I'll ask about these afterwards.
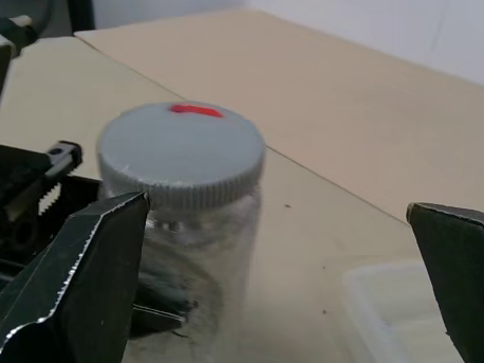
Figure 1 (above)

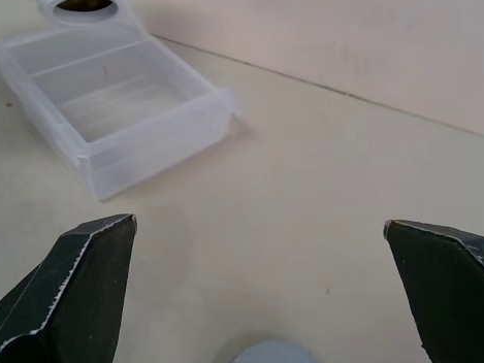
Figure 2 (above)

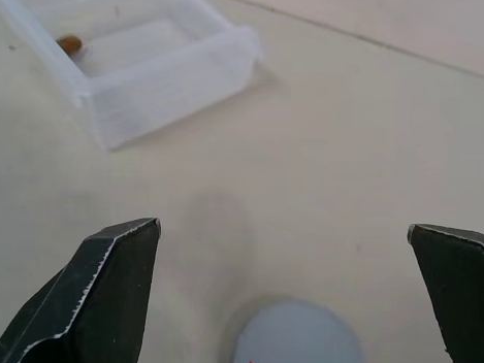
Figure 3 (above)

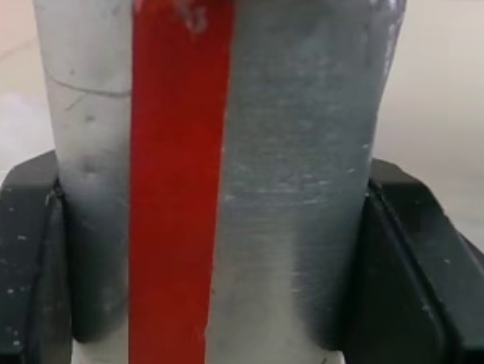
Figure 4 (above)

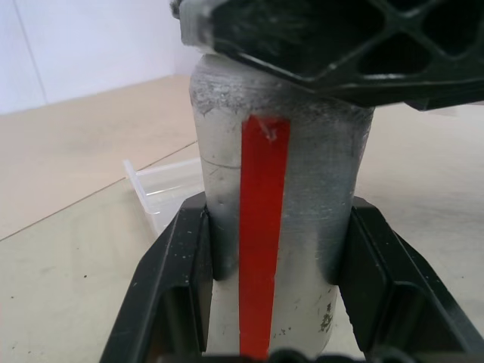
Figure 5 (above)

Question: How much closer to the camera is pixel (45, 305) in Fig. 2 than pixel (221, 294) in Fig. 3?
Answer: 10.1 centimeters

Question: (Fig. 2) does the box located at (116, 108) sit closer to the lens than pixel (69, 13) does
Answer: No

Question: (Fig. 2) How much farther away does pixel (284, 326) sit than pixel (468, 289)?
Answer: 10.5 centimeters

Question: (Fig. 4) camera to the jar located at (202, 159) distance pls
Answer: 6.5 centimeters

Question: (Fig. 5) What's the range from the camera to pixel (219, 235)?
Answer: 7.8 centimeters

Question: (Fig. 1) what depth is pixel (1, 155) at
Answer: 15.8 centimeters

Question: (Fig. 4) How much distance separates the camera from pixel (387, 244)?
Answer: 7.7 centimeters

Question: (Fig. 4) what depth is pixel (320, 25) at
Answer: 6.2 centimeters

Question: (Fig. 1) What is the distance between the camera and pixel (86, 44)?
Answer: 63.9 centimeters

